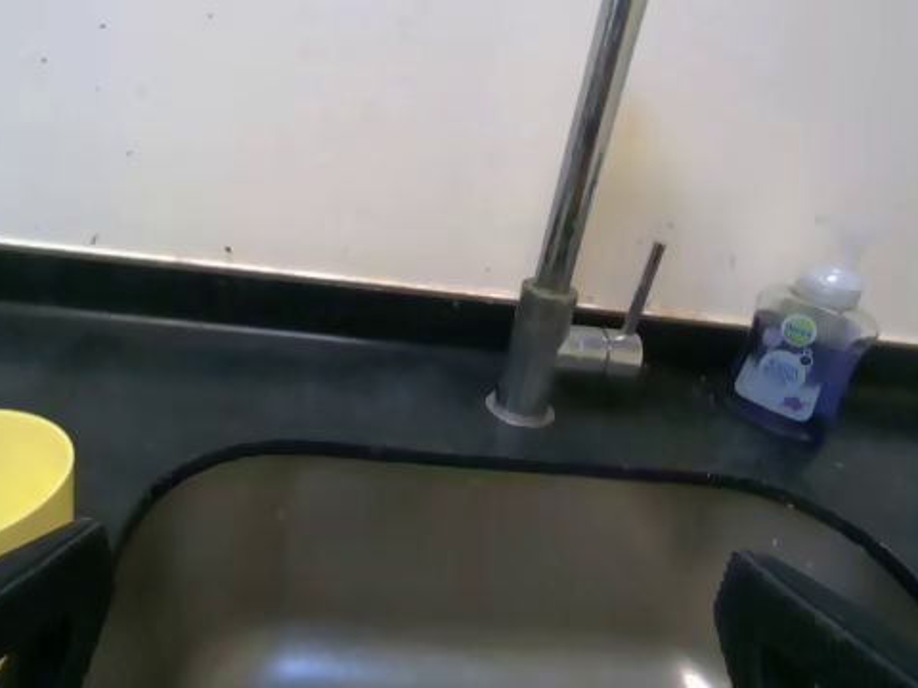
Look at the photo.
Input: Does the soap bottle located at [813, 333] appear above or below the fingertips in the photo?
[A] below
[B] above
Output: [B]
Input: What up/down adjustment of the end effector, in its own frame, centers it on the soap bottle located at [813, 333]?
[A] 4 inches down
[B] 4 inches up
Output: [A]
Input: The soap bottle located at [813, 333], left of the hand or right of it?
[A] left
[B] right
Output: [B]
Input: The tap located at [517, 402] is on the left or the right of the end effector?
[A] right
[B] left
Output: [A]
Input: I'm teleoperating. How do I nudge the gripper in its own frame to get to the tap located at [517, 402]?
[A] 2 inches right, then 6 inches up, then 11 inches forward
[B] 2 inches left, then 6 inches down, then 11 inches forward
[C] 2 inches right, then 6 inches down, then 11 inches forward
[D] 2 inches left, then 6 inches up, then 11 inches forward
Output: [C]
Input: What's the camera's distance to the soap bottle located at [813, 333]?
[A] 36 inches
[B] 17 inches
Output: [B]
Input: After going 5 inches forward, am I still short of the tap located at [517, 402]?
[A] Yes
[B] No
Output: [A]
